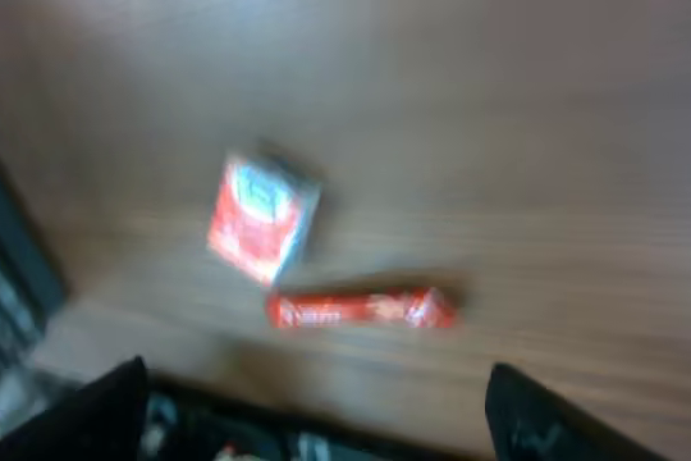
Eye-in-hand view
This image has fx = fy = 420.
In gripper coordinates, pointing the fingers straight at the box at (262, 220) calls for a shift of 1.3 inches left and 1.2 inches down.
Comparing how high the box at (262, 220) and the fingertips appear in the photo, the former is higher.
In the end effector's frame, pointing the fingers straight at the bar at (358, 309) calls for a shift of 1.0 inches right and 3.5 inches down.
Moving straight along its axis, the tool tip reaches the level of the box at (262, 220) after 6.3 inches.
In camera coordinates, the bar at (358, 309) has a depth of 10.7 inches.
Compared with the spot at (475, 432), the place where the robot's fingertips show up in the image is higher.
